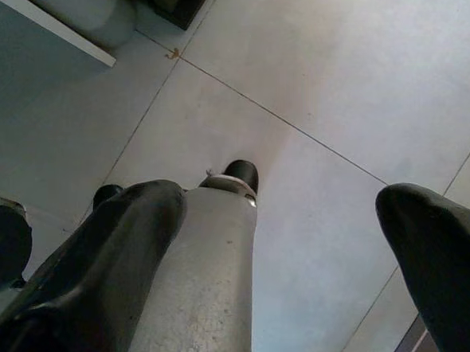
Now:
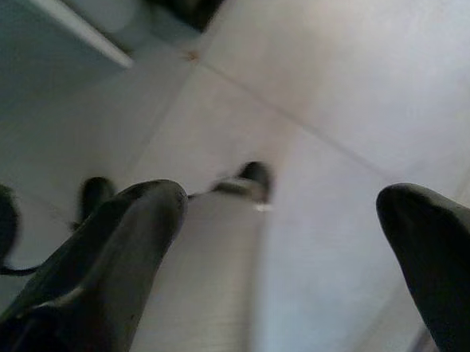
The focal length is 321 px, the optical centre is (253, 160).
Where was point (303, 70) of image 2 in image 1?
[288, 67]
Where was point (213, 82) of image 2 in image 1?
[197, 80]
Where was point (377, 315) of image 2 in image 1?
[363, 316]
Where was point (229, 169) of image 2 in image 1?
[215, 166]
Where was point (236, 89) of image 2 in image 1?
[219, 87]
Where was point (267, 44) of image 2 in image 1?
[251, 41]
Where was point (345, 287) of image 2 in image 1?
[330, 287]
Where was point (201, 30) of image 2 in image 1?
[184, 27]
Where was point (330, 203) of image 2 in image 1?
[316, 203]
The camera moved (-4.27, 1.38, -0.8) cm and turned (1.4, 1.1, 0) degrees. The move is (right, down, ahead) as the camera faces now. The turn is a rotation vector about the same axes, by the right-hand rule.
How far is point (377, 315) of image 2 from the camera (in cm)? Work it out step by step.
In image 1: (363, 316)
Lens distortion: small
With the camera's turn undone = (363, 316) rotated by (-1.4, -1.1, 0) degrees = (357, 325)
Parallax in x = 357 - 377 = -20 px
Pixels from centre = 357 - 253 = 104 px
Depth = (focal length × move right - pixels from centre × move ahead) / parallax = (321 × (-4.27) - 104 × (-0.8)) / (-20) = (-1370.67 - (-83.2)) / (-20) = -1287.47 / (-20) = 64.4 cm
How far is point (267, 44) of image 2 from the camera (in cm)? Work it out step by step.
In image 1: (251, 41)
Lens distortion: small
With the camera's turn undone = (251, 41) rotated by (-1.4, -1.1, 0) degrees = (245, 50)
Parallax in x = 245 - 267 = -22 px
Pixels from centre = 245 - 253 = -8 px
Depth = (focal length × move right - pixels from centre × move ahead) / parallax = (321 × (-4.27) - (-8) × (-0.8)) / (-22) = (-1370.67 - 6.4) / (-22) = -1377.07 / (-22) = 62.6 cm
